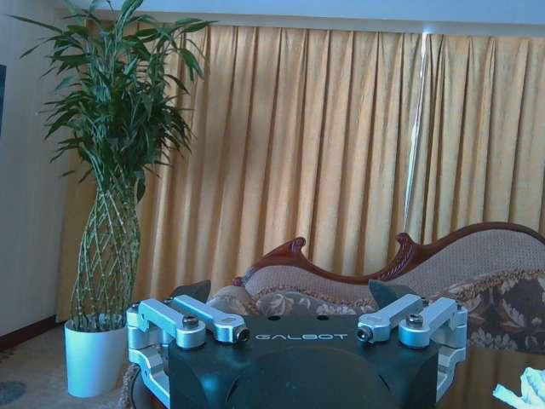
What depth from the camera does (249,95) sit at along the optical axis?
2438mm

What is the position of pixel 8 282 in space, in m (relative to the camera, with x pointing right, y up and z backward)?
(-1.681, -0.465, -2.111)

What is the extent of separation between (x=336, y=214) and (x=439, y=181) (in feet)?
2.466

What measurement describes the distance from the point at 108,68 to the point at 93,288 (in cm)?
114.6

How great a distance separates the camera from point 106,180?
1764 mm

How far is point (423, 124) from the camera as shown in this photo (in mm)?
2315

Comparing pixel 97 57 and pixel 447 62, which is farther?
pixel 447 62

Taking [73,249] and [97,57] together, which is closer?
[97,57]

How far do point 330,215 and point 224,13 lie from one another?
1523 millimetres

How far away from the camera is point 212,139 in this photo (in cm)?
245.7

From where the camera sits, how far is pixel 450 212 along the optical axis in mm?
2332

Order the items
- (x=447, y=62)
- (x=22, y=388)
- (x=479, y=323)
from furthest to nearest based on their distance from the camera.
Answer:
(x=447, y=62) → (x=22, y=388) → (x=479, y=323)

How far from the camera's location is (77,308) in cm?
171.1

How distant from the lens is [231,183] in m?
2.452

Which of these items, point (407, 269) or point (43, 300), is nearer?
point (407, 269)

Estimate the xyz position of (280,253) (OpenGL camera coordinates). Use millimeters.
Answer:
(38, -245, -1857)

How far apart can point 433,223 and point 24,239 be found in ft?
9.088

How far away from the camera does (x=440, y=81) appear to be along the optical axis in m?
2.328

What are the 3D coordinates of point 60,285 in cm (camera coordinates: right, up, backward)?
(-161.2, -57.2, -250.9)

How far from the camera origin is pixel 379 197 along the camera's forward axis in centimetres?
231.7

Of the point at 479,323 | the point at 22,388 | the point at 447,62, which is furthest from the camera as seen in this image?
the point at 447,62

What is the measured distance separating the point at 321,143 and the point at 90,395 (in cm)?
203.0

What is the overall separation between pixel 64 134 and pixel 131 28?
901mm
